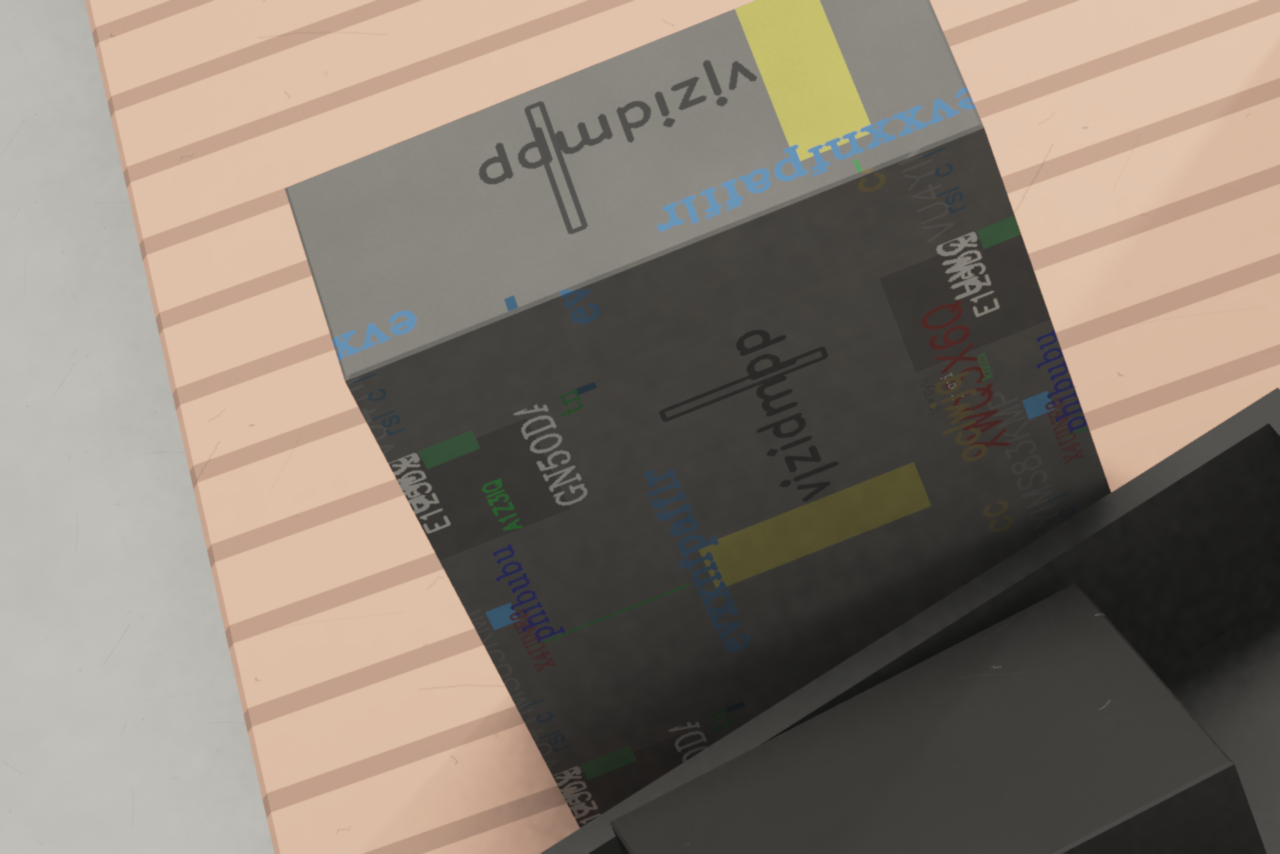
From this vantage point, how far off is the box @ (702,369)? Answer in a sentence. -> I'd say 4.4 feet.
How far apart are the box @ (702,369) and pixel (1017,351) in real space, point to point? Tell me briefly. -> Somewhere around 0.3 feet.
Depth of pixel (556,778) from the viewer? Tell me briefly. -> Estimated at 4.8 feet.
